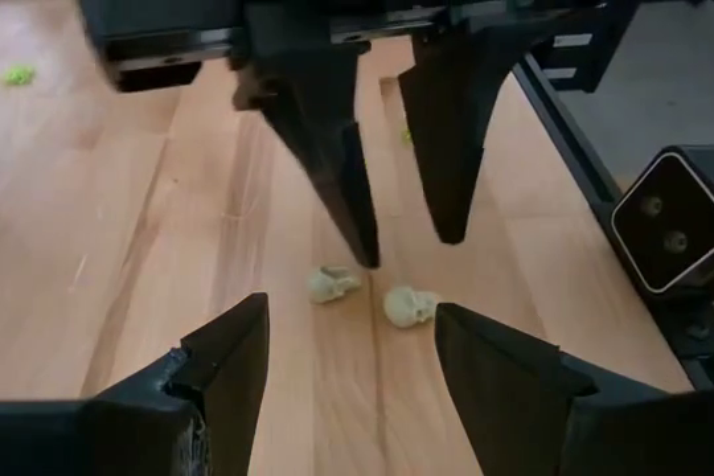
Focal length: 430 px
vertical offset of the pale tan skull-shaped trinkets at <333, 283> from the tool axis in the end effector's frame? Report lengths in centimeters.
3 centimeters down
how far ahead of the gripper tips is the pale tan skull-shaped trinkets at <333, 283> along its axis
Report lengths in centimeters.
8 centimeters
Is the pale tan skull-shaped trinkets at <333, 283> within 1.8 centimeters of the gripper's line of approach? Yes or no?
no
